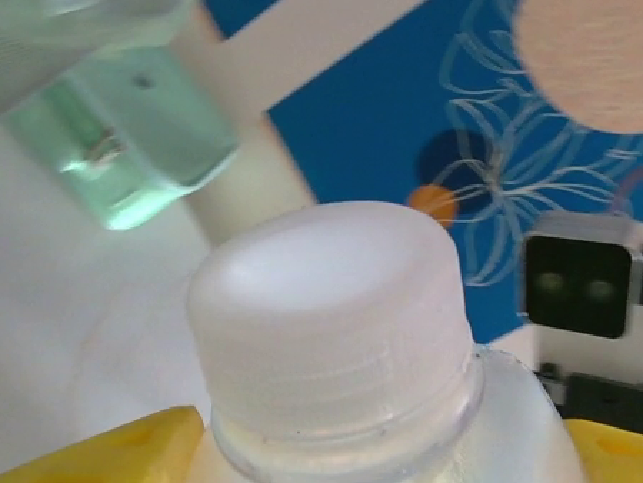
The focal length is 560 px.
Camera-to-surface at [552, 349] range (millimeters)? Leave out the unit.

222

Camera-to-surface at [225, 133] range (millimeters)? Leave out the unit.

716

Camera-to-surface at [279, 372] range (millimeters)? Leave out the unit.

71

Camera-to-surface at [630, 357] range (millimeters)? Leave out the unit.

209

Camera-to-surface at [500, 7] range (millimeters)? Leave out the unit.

653

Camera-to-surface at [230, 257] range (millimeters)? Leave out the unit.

88

